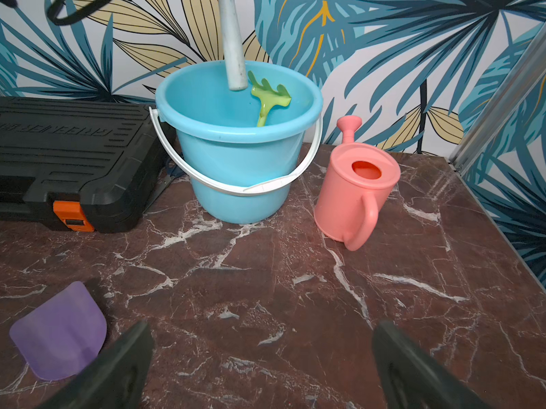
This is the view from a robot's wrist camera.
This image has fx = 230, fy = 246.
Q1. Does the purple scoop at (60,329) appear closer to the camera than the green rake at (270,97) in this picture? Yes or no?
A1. Yes.

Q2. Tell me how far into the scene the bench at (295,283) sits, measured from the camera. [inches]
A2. 12.9 inches, roughly.

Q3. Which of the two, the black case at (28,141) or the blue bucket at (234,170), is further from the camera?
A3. The black case, I'd say.

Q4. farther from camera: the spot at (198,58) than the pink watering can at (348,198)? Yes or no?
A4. Yes.

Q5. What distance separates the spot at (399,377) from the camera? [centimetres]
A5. It's about 8.4 centimetres away.

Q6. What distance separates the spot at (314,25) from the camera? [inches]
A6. Around 17.7 inches.

